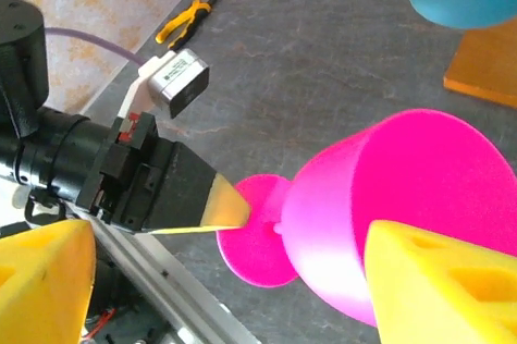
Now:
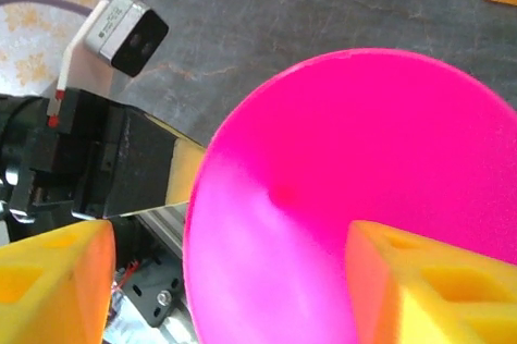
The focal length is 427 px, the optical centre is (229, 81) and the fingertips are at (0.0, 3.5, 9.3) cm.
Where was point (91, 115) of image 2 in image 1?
[148, 140]
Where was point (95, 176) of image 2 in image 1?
[136, 194]
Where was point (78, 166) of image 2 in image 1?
[128, 181]
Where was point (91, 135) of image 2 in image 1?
[142, 157]
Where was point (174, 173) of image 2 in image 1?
[211, 201]
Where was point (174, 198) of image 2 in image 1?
[208, 221]
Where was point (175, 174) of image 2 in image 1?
[212, 202]
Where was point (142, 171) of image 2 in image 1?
[184, 194]
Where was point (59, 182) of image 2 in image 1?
[113, 190]
